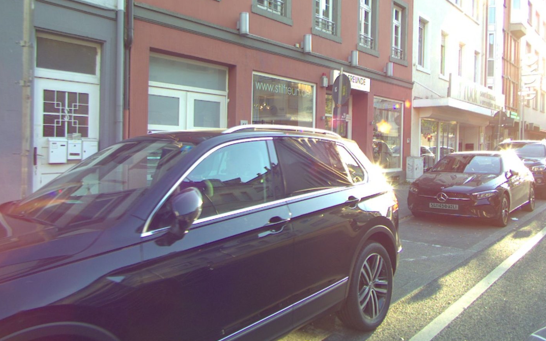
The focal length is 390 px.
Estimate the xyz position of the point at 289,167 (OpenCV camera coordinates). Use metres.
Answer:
(0.11, -0.02, 2.77)

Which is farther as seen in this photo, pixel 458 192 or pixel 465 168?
pixel 465 168

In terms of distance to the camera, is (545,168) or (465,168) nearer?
(465,168)

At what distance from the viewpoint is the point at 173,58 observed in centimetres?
740

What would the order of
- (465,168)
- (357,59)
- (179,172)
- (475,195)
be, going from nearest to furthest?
(179,172)
(475,195)
(465,168)
(357,59)

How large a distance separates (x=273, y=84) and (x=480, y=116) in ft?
44.7

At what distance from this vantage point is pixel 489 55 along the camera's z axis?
2238cm

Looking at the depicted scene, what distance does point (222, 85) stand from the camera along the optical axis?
27.5ft

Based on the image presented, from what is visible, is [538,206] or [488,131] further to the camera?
[488,131]

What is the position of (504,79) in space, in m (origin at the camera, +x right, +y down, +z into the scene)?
(14.50, -5.57, 25.65)

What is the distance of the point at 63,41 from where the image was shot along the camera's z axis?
569 centimetres

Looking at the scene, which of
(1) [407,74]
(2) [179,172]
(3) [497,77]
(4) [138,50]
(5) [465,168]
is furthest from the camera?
(3) [497,77]

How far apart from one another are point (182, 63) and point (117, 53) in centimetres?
163

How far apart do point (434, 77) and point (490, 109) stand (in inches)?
145

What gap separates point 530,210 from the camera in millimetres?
10211

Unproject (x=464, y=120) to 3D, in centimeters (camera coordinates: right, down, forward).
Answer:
(906, -232, 1936)

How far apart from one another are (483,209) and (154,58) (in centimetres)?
684

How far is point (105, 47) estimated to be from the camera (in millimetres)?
5982

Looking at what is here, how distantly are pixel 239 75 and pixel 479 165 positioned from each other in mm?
6876

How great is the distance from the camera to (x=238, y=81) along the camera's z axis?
27.3 feet

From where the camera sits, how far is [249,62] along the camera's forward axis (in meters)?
8.54

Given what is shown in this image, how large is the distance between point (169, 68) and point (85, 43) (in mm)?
1727

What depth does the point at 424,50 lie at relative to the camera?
53.7 ft
